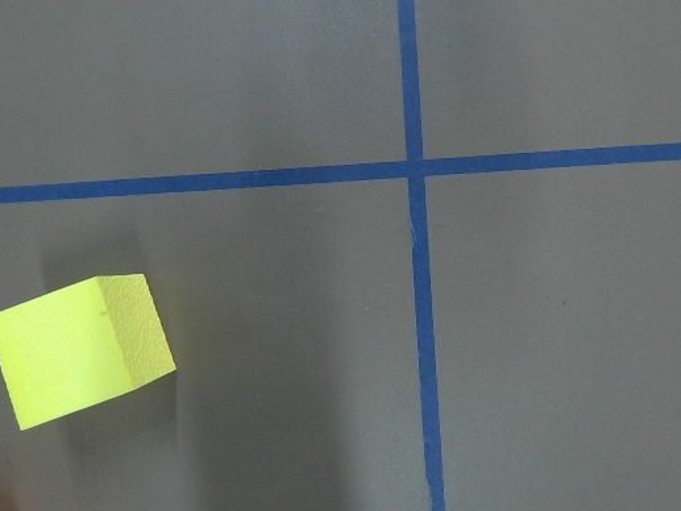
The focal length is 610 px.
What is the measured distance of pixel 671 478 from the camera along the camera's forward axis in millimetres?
345

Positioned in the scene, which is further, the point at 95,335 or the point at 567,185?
the point at 567,185

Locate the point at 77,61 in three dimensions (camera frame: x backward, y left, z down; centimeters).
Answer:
(-36.8, 16.0, -11.8)

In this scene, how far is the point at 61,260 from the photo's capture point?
0.37 metres

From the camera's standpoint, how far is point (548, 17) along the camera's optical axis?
13.61 inches

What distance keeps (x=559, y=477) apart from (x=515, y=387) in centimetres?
5.6

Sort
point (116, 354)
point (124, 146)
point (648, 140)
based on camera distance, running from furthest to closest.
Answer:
1. point (124, 146)
2. point (648, 140)
3. point (116, 354)

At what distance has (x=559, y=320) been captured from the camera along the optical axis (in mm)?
349

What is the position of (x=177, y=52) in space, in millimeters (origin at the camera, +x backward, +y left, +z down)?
(-363, 98, -122)

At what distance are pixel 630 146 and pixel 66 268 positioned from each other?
1.116 ft

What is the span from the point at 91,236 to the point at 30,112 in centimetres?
8.5

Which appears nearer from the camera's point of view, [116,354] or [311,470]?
[116,354]

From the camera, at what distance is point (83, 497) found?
37.2 centimetres

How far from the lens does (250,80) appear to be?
1.182 feet

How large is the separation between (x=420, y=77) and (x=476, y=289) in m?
0.13

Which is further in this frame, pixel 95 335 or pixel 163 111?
pixel 163 111

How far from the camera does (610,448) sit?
0.35 metres

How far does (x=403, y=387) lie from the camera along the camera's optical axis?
35.6 cm

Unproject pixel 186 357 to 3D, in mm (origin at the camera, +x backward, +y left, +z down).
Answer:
(-366, 91, 60)

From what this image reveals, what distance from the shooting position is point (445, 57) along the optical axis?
1.152 feet

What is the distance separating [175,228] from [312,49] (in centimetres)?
13.4

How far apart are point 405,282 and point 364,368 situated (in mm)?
55

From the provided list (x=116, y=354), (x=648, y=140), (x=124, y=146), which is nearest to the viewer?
(x=116, y=354)
